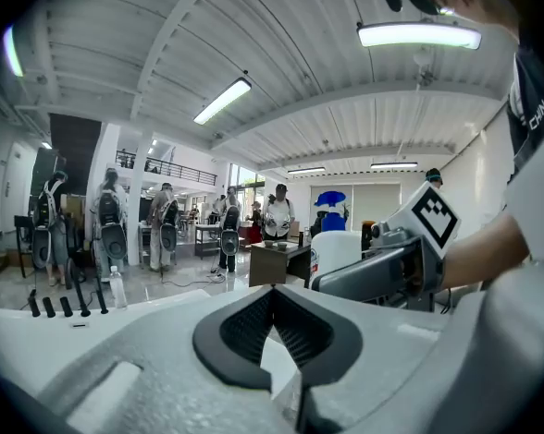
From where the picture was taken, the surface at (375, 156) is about 266 cm away.
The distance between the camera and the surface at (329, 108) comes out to 180 cm.
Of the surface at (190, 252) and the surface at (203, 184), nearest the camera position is the surface at (190, 252).
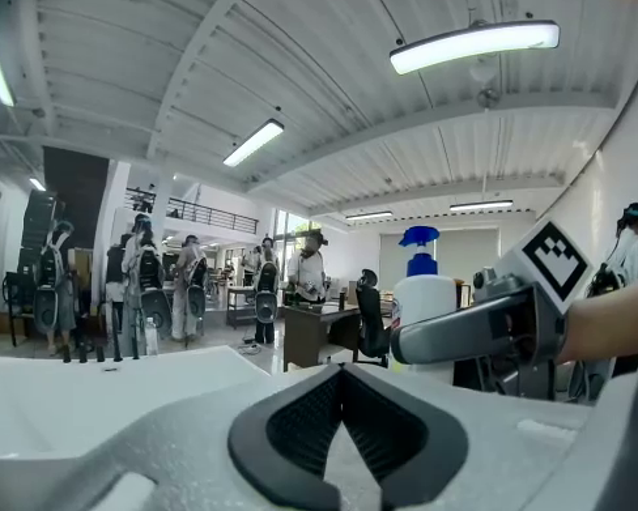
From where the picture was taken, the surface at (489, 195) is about 298 cm away.
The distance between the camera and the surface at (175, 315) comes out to 253 cm.
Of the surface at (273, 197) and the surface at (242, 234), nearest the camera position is the surface at (273, 197).
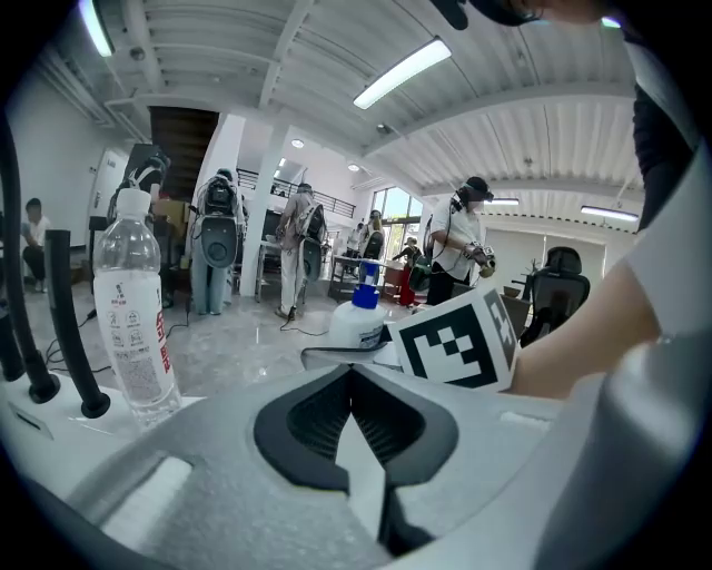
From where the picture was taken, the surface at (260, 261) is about 200 cm away.
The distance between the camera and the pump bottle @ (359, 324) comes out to 17 cm.
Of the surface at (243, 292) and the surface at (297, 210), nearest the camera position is the surface at (297, 210).
